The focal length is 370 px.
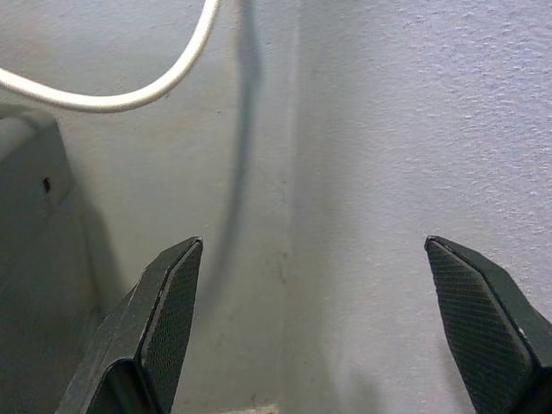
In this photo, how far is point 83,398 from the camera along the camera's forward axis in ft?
0.20

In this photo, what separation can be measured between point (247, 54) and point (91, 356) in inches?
20.28

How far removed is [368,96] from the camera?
1.197 ft

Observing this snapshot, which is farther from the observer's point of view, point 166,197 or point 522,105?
point 166,197

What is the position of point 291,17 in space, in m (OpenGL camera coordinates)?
(0.022, 0.268, -0.510)

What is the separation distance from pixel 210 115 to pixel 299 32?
177mm

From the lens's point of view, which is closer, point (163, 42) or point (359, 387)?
point (359, 387)

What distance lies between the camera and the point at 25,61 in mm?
468

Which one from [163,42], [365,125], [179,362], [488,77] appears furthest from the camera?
[163,42]

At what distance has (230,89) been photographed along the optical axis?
1.761 ft

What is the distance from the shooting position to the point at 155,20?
1.581 feet

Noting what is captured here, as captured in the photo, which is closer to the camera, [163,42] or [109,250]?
[163,42]

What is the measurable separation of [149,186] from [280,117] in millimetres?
234

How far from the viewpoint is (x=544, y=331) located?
7.2cm

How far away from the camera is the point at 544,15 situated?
0.592ft

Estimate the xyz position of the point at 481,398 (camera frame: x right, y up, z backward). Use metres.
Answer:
(0.046, -0.043, -0.082)

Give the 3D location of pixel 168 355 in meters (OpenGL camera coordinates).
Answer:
(-0.023, -0.032, -0.079)

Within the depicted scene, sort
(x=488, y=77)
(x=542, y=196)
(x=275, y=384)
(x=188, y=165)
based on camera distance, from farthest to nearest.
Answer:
(x=275, y=384), (x=188, y=165), (x=488, y=77), (x=542, y=196)

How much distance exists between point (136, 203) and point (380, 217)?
0.40 meters

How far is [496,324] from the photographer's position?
78mm

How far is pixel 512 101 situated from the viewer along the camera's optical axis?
0.20m

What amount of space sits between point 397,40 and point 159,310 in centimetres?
31.2

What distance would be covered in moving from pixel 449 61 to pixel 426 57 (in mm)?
27
